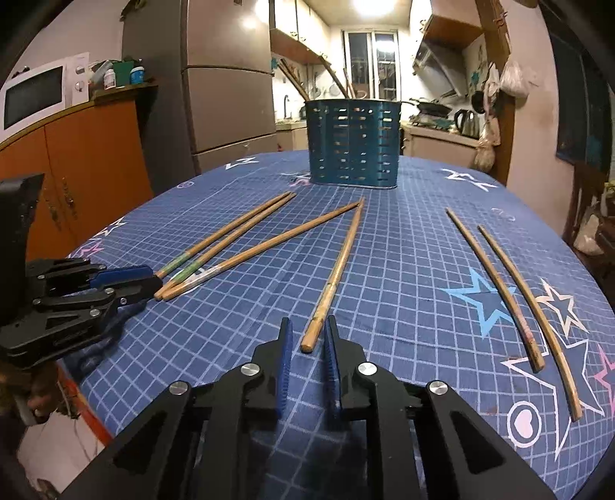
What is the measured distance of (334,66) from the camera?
242.9cm

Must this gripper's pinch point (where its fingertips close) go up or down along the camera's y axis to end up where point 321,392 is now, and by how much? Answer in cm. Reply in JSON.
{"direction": "down", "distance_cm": 2.5}

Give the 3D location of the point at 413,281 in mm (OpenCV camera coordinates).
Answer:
(79, 14, 162)

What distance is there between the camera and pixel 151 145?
0.794m

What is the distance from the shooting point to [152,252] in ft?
0.732

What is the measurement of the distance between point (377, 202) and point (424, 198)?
8.3 cm

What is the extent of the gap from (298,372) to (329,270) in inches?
3.44

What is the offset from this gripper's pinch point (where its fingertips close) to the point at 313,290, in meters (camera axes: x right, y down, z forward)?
(0.003, -0.017, 0.032)

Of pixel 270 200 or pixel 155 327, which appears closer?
pixel 155 327

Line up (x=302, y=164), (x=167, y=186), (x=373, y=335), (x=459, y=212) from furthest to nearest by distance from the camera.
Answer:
(x=167, y=186), (x=302, y=164), (x=459, y=212), (x=373, y=335)

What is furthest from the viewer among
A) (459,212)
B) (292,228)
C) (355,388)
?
(459,212)

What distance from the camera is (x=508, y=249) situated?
7.35 inches

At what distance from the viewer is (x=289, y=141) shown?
1520 millimetres

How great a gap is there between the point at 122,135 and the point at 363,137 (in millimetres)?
884

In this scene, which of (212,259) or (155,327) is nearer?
(155,327)

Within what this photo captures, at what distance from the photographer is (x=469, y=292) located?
0.145 metres

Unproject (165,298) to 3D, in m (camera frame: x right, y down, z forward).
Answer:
(-0.107, 0.028, 0.156)

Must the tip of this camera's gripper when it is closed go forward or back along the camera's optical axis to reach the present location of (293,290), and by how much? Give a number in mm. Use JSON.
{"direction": "forward", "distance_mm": 33}

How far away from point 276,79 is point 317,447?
2828 millimetres

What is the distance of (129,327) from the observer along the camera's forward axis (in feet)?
0.438

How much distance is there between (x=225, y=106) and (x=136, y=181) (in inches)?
18.18

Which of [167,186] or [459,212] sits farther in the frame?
[167,186]

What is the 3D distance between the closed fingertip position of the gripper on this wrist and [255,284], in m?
0.059

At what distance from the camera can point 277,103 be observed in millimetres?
2126

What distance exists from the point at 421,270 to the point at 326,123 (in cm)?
26.0

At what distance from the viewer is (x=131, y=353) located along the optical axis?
0.115 meters

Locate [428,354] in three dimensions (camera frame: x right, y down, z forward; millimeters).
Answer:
(66, 50, 110)
